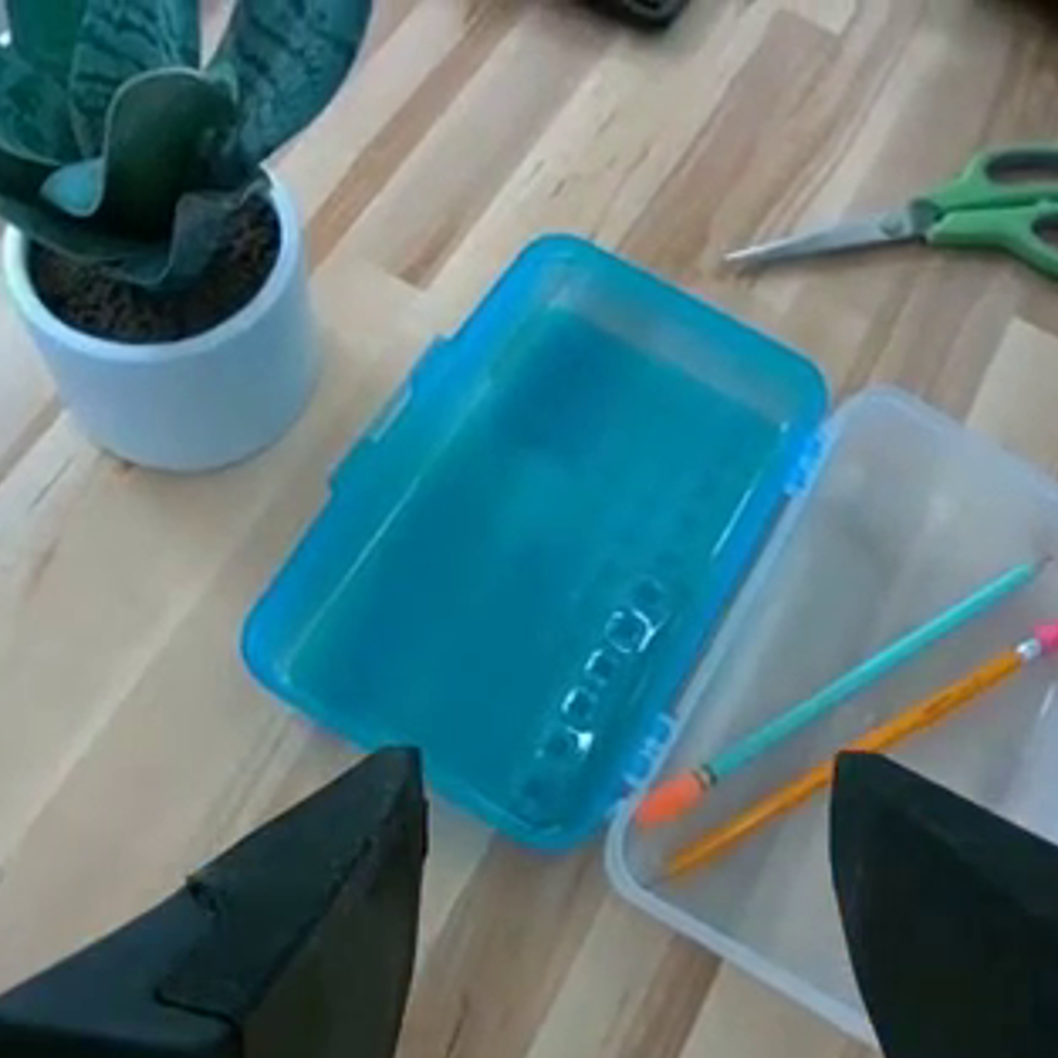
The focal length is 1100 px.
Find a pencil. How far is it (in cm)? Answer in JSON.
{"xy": [1056, 637], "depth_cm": 40.7}
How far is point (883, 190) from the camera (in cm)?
49.7
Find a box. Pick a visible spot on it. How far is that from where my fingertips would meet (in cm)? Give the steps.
Where the fingertips would meet: at (650, 806), depth ~ 11.0 cm
Box: at (620, 542), depth ~ 41.4 cm
Ahead = object depth - fingertip depth = 41.4 - 11.0 = 30.4 cm
Right of the fingertips ~ 1.7 cm
Down from the fingertips ~ -4.7 cm
Straight-line distance = sqrt(ahead**2 + right**2 + down**2) = sqrt(30.4**2 + 1.7**2 + (-4.7)**2) = 30.8 cm
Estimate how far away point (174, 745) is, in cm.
37.1
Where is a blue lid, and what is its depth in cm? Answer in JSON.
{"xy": [485, 616], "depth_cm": 39.7}
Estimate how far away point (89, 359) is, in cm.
34.4
